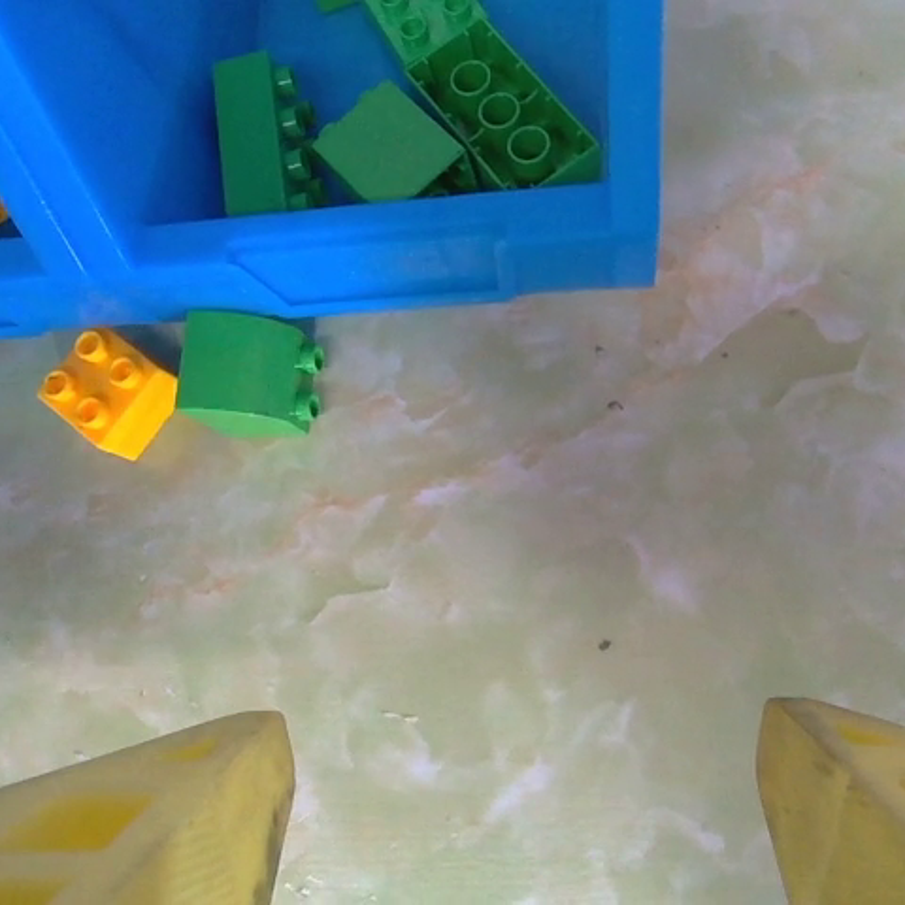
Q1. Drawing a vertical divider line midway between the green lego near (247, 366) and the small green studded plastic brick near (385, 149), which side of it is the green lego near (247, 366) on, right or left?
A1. left

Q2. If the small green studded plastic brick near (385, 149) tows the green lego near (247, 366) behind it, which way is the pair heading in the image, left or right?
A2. right

